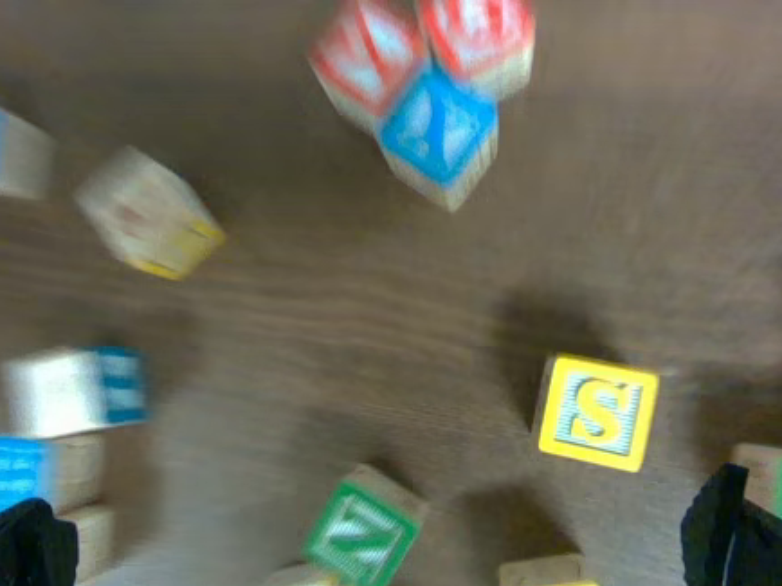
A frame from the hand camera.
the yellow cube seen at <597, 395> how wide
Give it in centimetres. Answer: ~3.2 cm
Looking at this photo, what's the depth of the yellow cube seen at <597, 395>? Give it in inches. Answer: ~7.1 in
